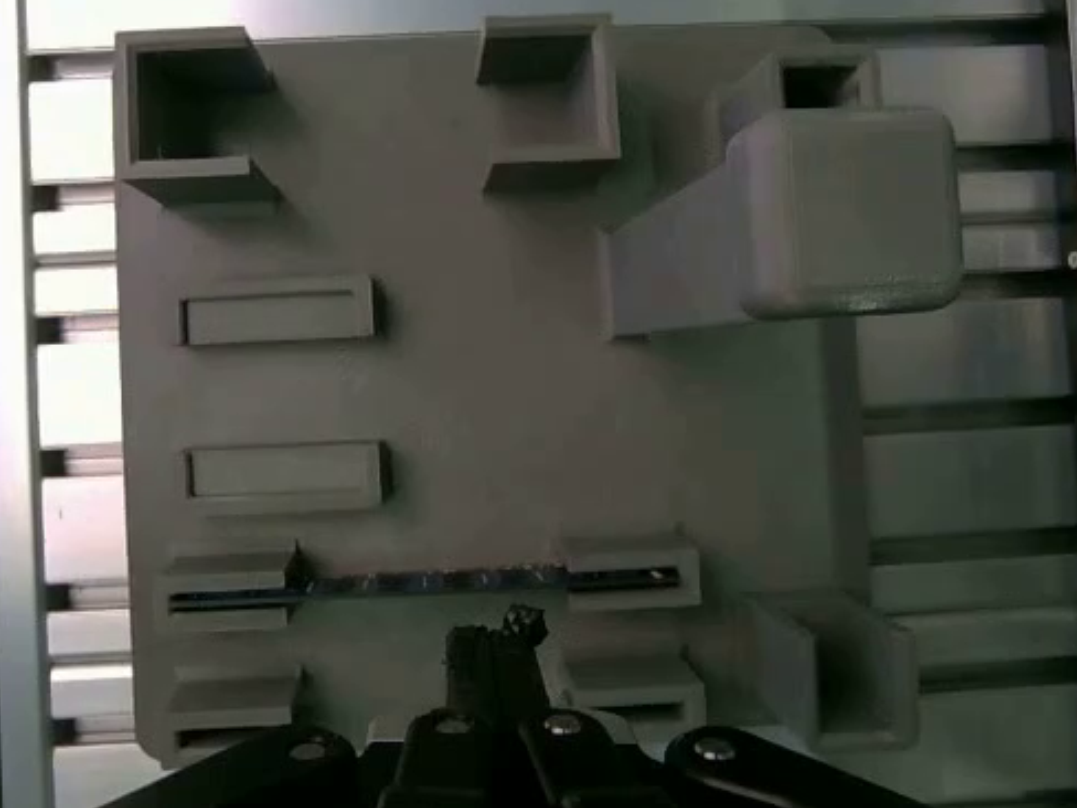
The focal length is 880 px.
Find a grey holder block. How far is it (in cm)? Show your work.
Location: (833, 663)
Endpoints: (755, 676), (916, 665)
Size in pixels = sqrt((916 - 755)^2 + (676 - 665)^2) = 161 px
True size: about 4.1 cm
Distance = focal length * true size / size in pixels = 880 * 4.1 / 161 = 22.4 cm
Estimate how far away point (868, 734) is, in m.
0.219
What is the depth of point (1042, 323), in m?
0.268
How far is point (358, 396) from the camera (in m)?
0.254
